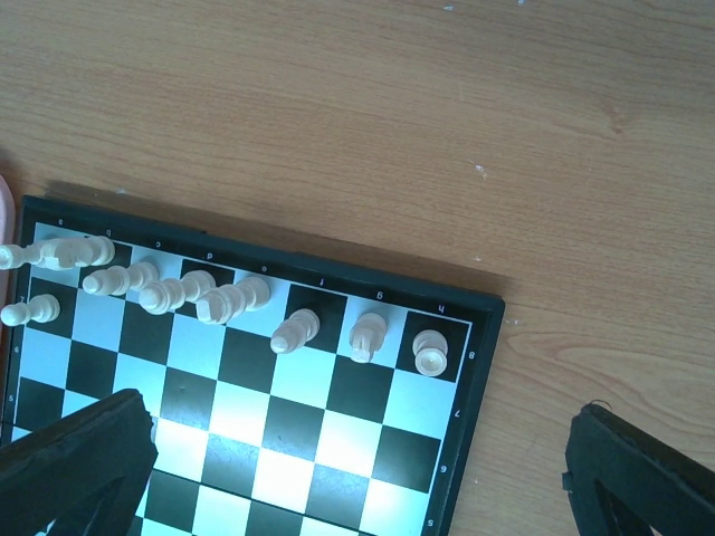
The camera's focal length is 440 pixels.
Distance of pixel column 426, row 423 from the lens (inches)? roughly 9.0 in
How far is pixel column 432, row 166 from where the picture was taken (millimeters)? roughly 231 mm
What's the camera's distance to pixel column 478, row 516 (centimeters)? roughly 24.3 cm
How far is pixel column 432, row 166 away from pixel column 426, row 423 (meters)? roughly 0.135 m
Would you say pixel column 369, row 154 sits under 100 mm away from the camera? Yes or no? no
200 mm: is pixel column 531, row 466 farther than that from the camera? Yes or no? yes
